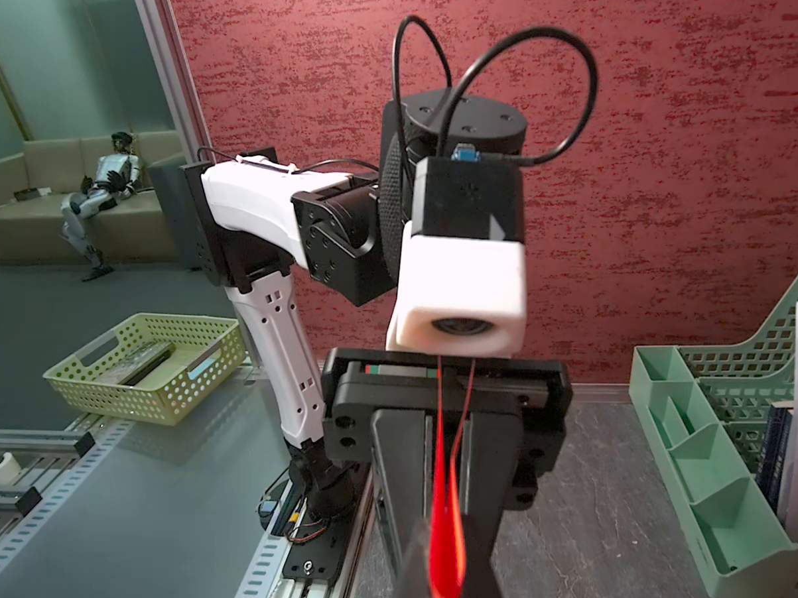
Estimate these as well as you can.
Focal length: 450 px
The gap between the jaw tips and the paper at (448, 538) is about 1.7 centimetres.
